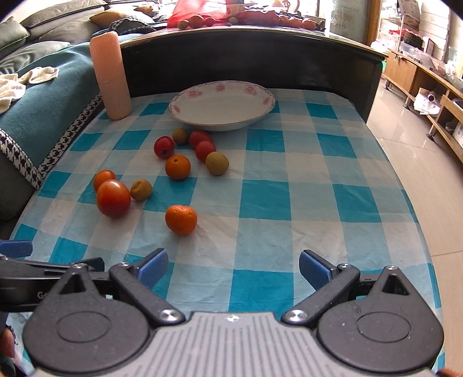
Before I do anything, I need to know how wide the yellow-green fruit near (217, 164) is. I need it in cm. Format: JSON
=> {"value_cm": 3}
distance the tall pink cylinder near (105, 49) and the tan round fruit near (179, 135)
I need it in cm. Format: JSON
=> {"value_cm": 24}
